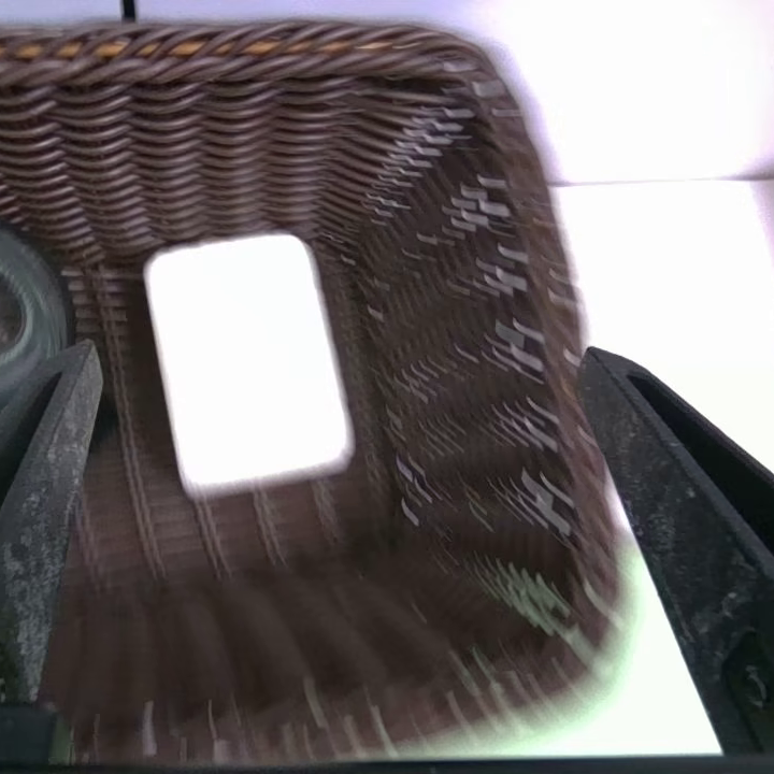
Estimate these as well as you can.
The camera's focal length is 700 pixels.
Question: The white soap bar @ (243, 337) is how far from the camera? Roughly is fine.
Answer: 11 in.

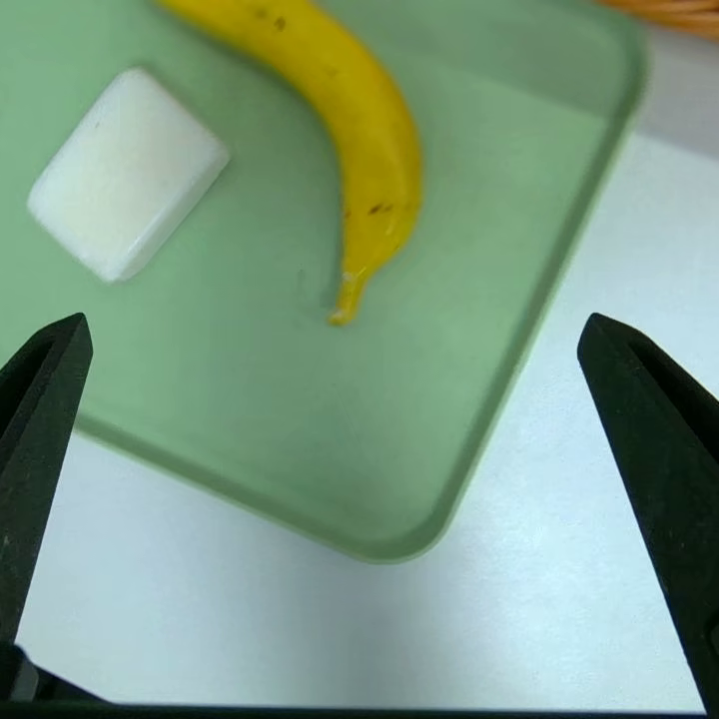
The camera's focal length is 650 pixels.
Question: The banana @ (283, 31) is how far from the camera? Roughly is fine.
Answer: 10 in.

